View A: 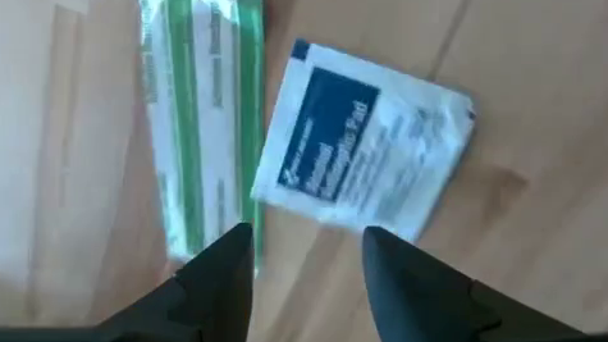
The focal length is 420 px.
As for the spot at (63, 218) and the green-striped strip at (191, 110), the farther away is the spot at (63, 218).
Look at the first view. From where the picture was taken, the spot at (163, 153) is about 130 millimetres away.
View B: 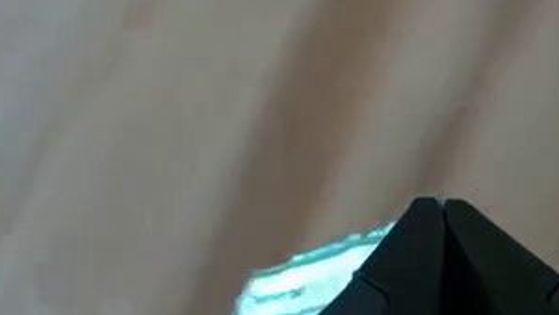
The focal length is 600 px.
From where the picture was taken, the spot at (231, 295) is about 241 millimetres away.
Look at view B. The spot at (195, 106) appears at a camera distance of 255 millimetres.
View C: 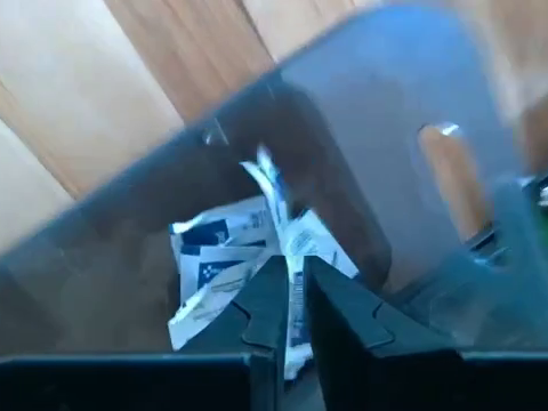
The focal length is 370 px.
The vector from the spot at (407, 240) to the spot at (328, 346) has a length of 143 millimetres.
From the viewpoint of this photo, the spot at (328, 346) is 78 millimetres away.
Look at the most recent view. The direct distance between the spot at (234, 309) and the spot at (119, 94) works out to 109 millimetres.
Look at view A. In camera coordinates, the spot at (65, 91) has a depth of 129 millimetres.
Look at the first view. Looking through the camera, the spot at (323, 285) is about 139 millimetres away.
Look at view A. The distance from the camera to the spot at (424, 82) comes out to 109 millimetres.
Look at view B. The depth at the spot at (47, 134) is 260 millimetres.
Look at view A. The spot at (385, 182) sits 122 millimetres from the camera.
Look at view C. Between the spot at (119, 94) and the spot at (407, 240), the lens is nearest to the spot at (119, 94).
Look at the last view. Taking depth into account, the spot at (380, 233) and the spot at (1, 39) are 184 millimetres apart.
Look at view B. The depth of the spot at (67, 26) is 266 millimetres.
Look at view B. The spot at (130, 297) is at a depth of 245 millimetres.
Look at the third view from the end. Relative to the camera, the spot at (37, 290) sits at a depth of 166 millimetres.
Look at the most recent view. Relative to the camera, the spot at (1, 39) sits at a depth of 126 millimetres.
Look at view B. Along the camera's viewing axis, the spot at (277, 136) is 249 millimetres out.
